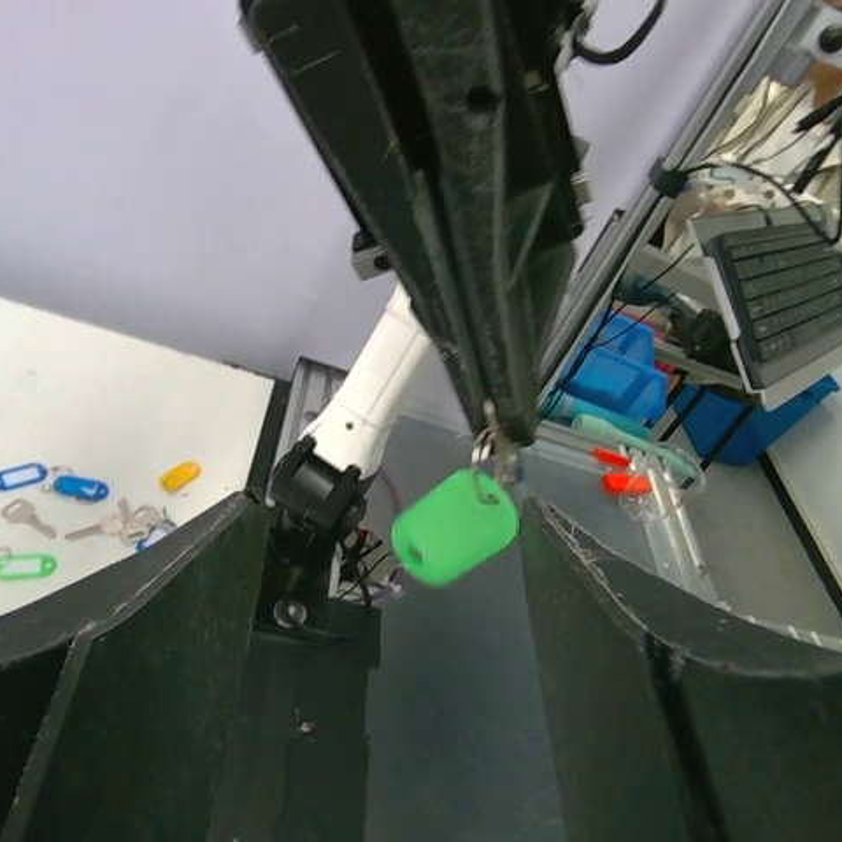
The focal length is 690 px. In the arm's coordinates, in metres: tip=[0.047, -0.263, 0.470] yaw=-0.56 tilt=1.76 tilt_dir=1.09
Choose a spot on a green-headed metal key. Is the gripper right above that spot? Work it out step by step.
Green-headed metal key: at (455, 528)
Spot straight below the gripper: below the picture
Gap right in the picture: about 0.022 m
Gap up in the picture: about 0.014 m
Picture right, in the arm's axes = (cos(yaw), sin(yaw)) = (cos(-0.56), sin(-0.56)) = (0.847, -0.531)
Picture up, in the arm's axes = (-sin(yaw), cos(yaw)) = (0.531, 0.847)
Move = gap right * picture right + gap up * picture up = 0.022 * (0.847, -0.531) + 0.014 * (0.531, 0.847) = (0.026, 0.000) m
New position = tip + move = (0.047, -0.263) + (0.026, 0.000) = (0.073, -0.263) m
Length of the move = sqrt(0.026^2 + 0.000^2) = 0.026 m
Lined up (within 0.02 m)? 0.026 >= 0.02, so no
